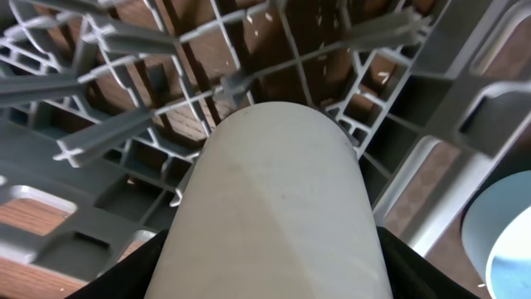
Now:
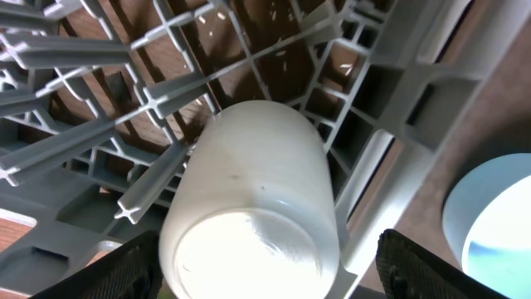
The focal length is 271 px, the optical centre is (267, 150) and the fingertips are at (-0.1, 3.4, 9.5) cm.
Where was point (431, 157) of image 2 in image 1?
[488, 163]
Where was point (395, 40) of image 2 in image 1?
[440, 52]
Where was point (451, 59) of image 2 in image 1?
[512, 73]
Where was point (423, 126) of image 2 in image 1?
[476, 135]
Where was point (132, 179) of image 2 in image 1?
[165, 171]
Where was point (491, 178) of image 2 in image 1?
[517, 191]
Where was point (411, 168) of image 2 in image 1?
[467, 173]
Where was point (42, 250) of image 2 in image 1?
[84, 235]
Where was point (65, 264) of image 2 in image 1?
[105, 251]
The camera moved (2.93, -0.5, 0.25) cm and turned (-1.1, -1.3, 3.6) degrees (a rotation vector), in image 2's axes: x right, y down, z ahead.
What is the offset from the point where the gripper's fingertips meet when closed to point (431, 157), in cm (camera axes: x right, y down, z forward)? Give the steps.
Match in image 1: (488, 163)
Lens distortion: small
Without the rotation = (488, 163) rotated by (1.1, 1.3, -3.6) degrees = (499, 144)
Parallax in x = 499 - 431 = 68 px
Pixels from centre = 499 - 267 = 232 px
Depth = (focal length · move right - pixels from centre · move ahead) / parallax = (271 · 2.93 - 232 · 0.25) / 68 = (794.03 - 58) / 68 = 736.03 / 68 = 10.8 cm
Right of the camera = (x - centre x) · depth / focal length = (431 - 267) · 10.8 / 271 = 6.5 cm
Down from the camera = (y - centre y) · depth / focal length = (157 - 150) · 10.8 / 271 = 0.3 cm
From the fingertips = (right, down, depth) - fingertips = (6.5, 0.3, 10.8) - (-0.1, 3.4, 9.5) = (6.6, -3.1, 1.3) cm
If I closed now, would that point be between the fingertips? no
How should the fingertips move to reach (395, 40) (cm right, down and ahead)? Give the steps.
Match in image 1: (440, 52)
Lens distortion: small
Without the rotation = (440, 52) rotated by (1.1, 1.3, -3.6) degrees = (443, 33)
Parallax in x = 443 - 395 = 48 px
Pixels from centre = 443 - 267 = 176 px
Depth = (focal length · move right - pixels from centre · move ahead) / parallax = (271 · 2.93 - 176 · 0.25) / 48 = (794.03 - 44) / 48 = 750.03 / 48 = 15.6 cm
Right of the camera = (x - centre x) · depth / focal length = (395 - 267) · 15.6 / 271 = 7.4 cm
Down from the camera = (y - centre y) · depth / focal length = (40 - 150) · 15.6 / 271 = -6.3 cm
From the fingertips = (right, down, depth) - fingertips = (7.4, -6.3, 15.6) - (-0.1, 3.4, 9.5) = (7.5, -9.7, 6.1) cm
If I closed now, would that point be between the fingertips? no
